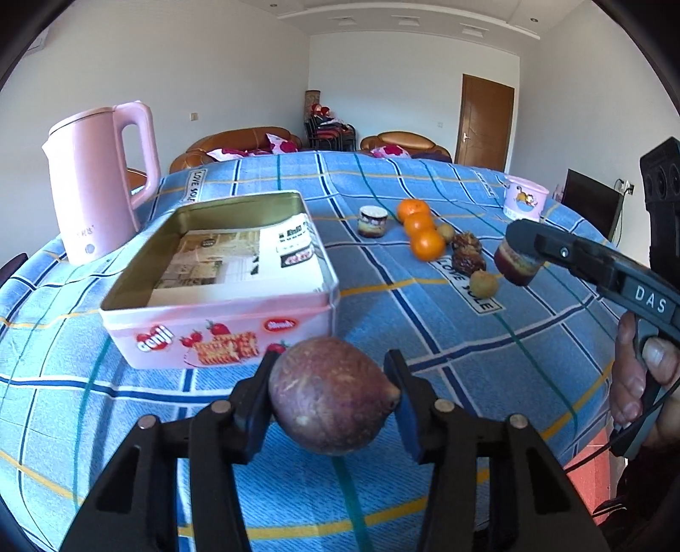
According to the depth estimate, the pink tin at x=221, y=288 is 8.0 inches from the camera.
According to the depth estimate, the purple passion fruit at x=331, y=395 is 3.0 inches from the camera.
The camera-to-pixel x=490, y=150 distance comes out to 126.2 inches.
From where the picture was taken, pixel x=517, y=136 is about 109.4 inches away.
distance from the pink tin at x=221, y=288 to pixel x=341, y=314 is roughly 4.0 inches
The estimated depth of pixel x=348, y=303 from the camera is 7.6 inches.
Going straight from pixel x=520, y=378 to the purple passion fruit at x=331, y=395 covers 5.6 inches.
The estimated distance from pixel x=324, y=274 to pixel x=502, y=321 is 5.9 inches.
